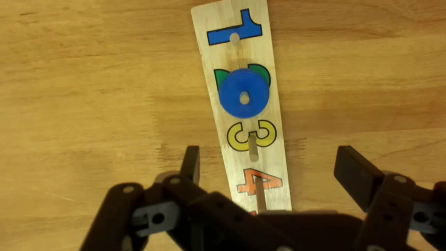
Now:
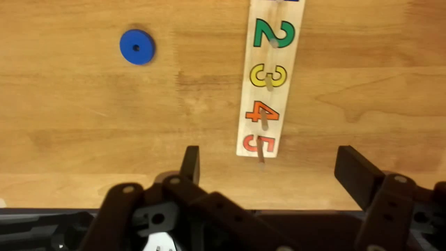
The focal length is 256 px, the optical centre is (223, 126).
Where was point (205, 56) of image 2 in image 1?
[193, 125]
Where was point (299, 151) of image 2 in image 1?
hidden
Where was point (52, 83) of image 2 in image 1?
[2, 164]
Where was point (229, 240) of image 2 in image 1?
on the gripper
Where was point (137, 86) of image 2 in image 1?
[108, 164]
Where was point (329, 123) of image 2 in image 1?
hidden
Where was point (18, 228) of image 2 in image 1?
out of view
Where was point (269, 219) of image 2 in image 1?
on the gripper
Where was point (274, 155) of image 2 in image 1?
hidden
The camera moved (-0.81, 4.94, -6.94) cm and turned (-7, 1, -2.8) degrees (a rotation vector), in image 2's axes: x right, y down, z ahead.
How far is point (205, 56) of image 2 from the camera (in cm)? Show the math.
Same point in image 1: (193, 125)
Lens distortion: small
Corrected for the turn = (193, 125) rotated by (7, -1, 2.8) degrees = (189, 92)
Shift in y = 92 - 56 = 36 px
Pixels from centre = 92 - 126 = -34 px
Depth = (focal length × move down - pixels from centre × move ahead) / shift = (256 × 4.94 - (-34) × (-6.94)) / 36 = (1264.64 - 235.96) / 36 = 1028.68 / 36 = 28.6 cm
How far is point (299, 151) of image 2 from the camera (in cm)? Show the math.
Same point in image 1: hidden, so can't triangulate
Estimated depth ≈ 34.3 cm
